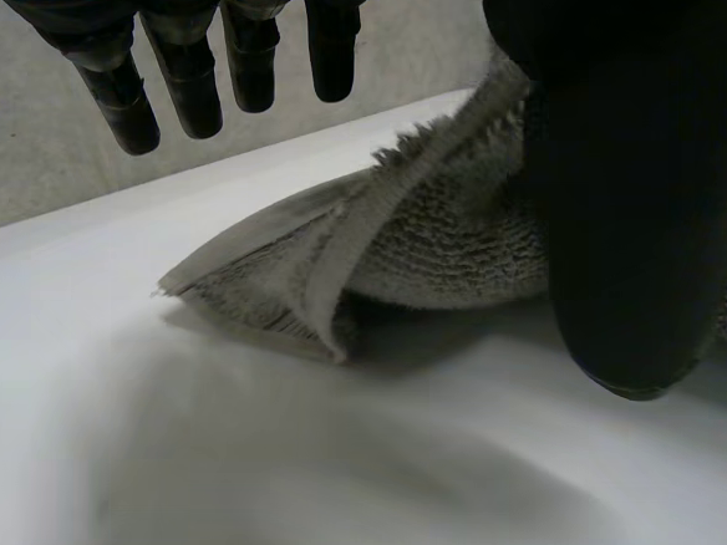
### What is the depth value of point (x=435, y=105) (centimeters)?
82.1 cm

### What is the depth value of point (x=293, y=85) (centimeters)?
71.6 cm

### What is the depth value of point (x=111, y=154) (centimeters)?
57.8 cm

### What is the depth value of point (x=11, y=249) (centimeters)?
41.9 cm

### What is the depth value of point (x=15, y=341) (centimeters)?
24.1 cm

